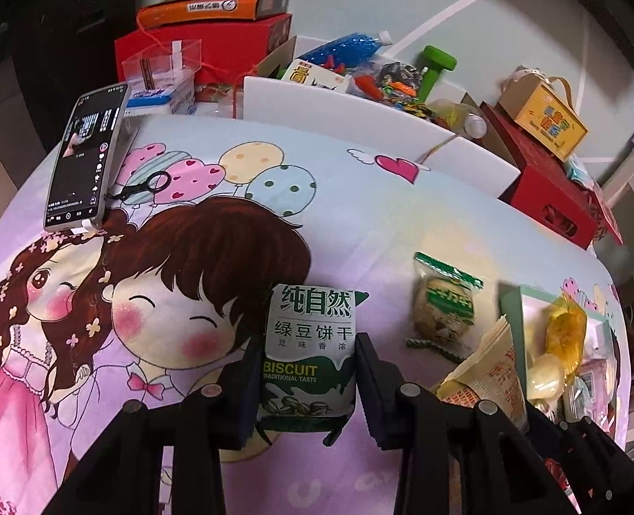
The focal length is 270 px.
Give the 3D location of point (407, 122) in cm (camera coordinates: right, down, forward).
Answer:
(11.2, -16.8, 28.8)

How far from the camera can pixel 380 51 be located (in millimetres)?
446

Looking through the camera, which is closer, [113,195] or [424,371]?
[424,371]

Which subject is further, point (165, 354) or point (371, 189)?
point (371, 189)

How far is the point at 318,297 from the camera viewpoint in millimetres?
122

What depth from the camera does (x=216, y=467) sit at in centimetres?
4.9

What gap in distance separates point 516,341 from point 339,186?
0.700ft

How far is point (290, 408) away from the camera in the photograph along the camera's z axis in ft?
0.306

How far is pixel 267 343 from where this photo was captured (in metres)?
0.107

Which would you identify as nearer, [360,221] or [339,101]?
[360,221]

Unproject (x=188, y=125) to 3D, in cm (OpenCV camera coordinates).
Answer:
(-14.5, -15.5, 25.5)

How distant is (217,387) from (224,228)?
0.453 feet

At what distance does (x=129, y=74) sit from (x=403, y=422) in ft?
1.634

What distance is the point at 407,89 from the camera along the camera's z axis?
41.4 centimetres

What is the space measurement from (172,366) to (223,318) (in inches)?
1.80

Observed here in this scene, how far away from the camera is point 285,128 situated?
0.277 m

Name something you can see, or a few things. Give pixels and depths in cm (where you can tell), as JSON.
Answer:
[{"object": "green-and-white biscuit packet", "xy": [311, 317], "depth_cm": 11.6}, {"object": "phone", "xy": [86, 156]}, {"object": "yellow packet", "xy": [492, 365], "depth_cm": 9.8}]

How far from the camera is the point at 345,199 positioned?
0.232 meters
